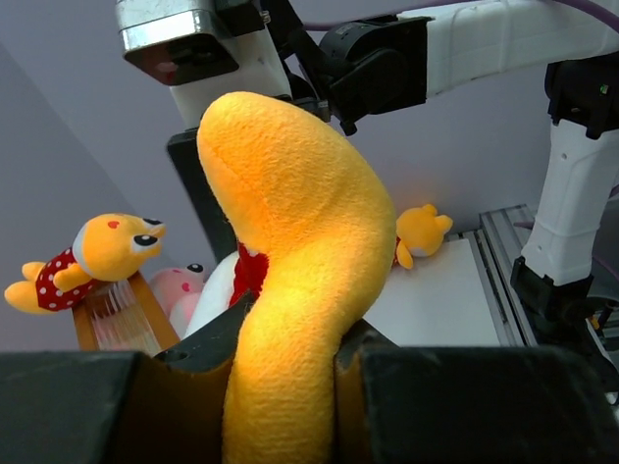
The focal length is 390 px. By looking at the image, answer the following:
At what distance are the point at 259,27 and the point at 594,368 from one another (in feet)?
1.896

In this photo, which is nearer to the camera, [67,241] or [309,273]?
[309,273]

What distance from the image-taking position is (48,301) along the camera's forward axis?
49.7 centimetres

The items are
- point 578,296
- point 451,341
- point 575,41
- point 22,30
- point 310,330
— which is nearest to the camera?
point 310,330

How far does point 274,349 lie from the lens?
0.069m

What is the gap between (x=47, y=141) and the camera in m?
0.727

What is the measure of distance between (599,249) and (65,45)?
990mm

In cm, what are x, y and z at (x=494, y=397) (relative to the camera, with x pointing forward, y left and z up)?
(3.1, -1.5, -1.4)

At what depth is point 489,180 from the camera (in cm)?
75.2

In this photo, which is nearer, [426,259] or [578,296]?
[578,296]

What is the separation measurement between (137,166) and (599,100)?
78.7 cm

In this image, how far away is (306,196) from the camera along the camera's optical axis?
0.092 m

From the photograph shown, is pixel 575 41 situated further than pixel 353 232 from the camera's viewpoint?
Yes

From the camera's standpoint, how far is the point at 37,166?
0.698 meters

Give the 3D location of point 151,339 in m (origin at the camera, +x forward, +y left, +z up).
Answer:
(0.445, 0.184, -0.126)

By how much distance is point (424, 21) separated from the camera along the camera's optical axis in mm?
256

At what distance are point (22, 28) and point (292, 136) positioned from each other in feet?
2.695

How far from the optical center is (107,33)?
0.652 metres

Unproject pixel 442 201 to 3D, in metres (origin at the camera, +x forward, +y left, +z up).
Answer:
(0.794, -0.277, 0.063)

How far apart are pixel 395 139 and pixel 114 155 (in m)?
0.578

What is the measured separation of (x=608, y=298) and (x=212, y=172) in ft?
2.241

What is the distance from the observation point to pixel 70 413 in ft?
0.100

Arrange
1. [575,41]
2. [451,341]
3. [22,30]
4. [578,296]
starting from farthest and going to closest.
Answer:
1. [22,30]
2. [451,341]
3. [578,296]
4. [575,41]
